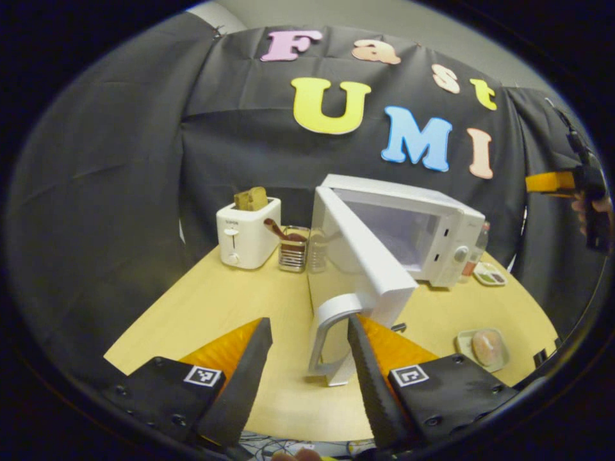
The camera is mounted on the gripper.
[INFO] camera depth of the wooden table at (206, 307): 39.2 cm
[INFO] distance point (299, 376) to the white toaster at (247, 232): 39.1 cm
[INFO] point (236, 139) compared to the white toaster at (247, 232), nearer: the white toaster at (247, 232)
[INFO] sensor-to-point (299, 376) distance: 25.7 cm
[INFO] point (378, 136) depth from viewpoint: 80.1 cm
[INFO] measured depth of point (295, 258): 56.7 cm
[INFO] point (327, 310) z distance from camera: 16.8 cm
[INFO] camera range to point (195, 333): 31.1 cm
